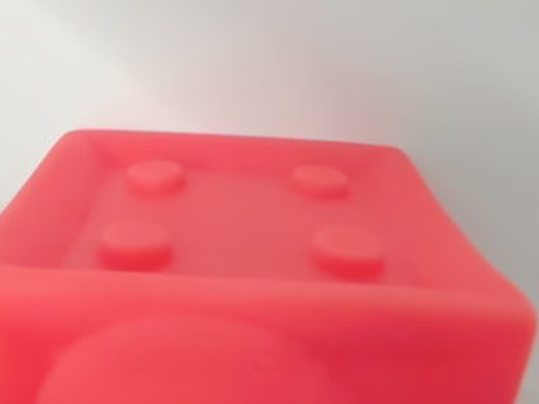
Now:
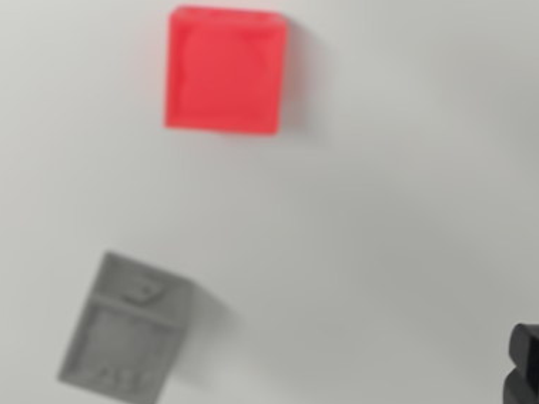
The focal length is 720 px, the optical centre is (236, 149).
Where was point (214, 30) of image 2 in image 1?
[170, 344]
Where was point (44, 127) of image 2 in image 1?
out of view
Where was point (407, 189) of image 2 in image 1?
out of view
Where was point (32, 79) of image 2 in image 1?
out of view
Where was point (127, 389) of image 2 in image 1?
out of view
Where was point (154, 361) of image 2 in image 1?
out of view
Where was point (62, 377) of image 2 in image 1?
out of view
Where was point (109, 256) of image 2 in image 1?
out of view
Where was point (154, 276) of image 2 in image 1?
out of view
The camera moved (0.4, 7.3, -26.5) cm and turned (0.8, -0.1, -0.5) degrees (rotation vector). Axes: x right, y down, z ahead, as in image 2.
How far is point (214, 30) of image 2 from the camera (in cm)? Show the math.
Match in image 1: (170, 344)
Lens distortion: small
Without the rotation = (170, 344) rotated by (-0.8, 0.1, 0.5) degrees = (169, 354)
Disparity in y = 354 − 30 = 324 px
Pixels from centre = 354 − 149 = 205 px
Depth = (focal length × move down − pixels from centre × move ahead) / disparity = (720 × 7.3 − 205 × (-26.5)) / 324 = (5256 − (-5432.5)) / 324 = 10688.5 / 324 = 33.0 cm
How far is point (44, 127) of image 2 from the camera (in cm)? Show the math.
Match in image 1: out of view, so can't triangulate
Depth by eye ≈ 39.7 cm
